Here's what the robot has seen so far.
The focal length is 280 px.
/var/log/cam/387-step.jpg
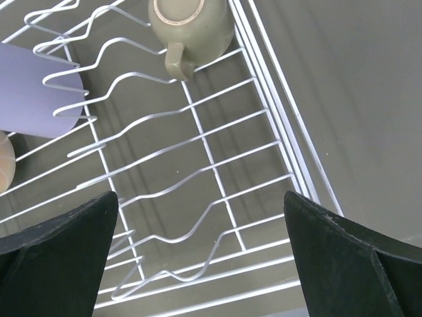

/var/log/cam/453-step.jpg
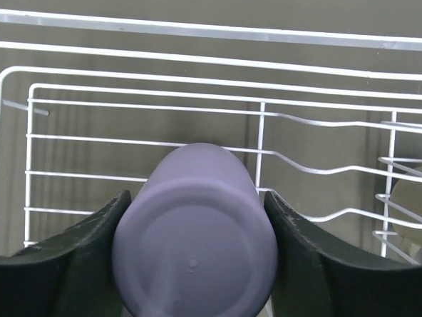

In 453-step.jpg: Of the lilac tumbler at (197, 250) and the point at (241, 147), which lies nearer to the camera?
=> the lilac tumbler at (197, 250)
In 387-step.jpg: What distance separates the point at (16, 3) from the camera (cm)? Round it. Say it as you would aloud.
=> thirty-three centimetres
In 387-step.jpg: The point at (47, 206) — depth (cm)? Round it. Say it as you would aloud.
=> thirty-four centimetres
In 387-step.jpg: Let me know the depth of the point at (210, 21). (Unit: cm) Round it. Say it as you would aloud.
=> twenty centimetres
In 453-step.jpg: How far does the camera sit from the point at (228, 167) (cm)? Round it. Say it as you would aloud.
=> thirteen centimetres
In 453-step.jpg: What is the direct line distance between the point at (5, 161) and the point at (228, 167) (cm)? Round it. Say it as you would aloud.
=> twenty-three centimetres
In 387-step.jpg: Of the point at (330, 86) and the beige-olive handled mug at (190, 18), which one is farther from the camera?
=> the point at (330, 86)
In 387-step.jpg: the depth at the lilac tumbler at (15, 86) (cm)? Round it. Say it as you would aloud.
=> twenty-two centimetres
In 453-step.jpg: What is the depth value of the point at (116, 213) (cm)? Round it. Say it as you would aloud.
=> eleven centimetres
